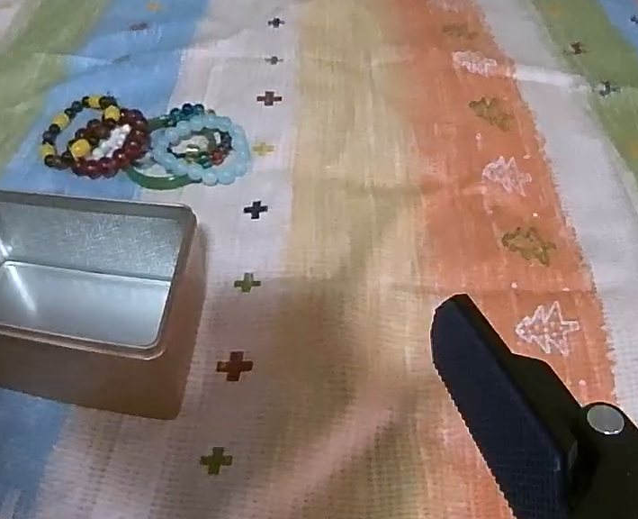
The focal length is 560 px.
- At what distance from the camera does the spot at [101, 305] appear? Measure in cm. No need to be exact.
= 31
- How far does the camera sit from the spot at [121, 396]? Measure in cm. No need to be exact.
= 26
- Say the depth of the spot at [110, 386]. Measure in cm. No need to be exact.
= 25
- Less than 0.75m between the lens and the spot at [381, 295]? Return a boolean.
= true
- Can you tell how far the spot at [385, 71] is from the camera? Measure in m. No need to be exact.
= 0.46
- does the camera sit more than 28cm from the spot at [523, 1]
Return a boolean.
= true
